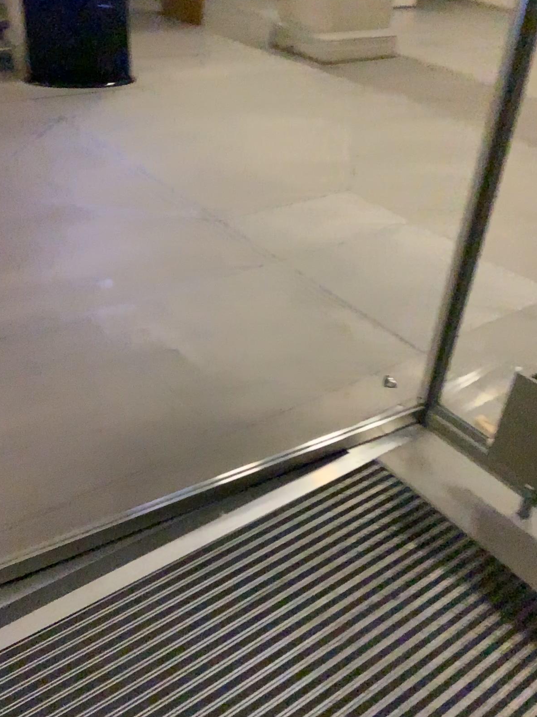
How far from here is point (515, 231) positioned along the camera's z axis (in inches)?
141

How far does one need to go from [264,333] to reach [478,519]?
1.06 metres

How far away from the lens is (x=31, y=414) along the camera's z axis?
7.02 ft

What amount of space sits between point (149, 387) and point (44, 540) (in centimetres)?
69

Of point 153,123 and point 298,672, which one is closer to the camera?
point 298,672

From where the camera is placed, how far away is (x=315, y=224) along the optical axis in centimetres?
347

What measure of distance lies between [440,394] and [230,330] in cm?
79

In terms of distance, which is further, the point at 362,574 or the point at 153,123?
the point at 153,123

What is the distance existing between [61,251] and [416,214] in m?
1.77

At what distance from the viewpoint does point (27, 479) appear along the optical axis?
192cm

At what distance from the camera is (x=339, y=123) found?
4.88m

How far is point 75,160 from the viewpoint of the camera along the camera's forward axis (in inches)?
156

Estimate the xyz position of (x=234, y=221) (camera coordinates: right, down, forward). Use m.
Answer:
(-0.16, -0.65, 3.43)

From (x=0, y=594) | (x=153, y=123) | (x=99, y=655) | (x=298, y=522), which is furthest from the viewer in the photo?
(x=153, y=123)

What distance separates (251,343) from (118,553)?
104cm

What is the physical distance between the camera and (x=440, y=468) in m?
2.07

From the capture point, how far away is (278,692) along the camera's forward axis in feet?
4.82

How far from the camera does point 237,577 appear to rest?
1703 millimetres

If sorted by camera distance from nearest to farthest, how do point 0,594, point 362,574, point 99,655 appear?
point 99,655 → point 0,594 → point 362,574

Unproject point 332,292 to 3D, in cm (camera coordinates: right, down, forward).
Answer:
(26, -27, 293)

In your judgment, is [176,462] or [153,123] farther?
[153,123]

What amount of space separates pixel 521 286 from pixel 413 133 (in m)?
2.07

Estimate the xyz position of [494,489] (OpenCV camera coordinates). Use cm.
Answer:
(63, 37, 201)
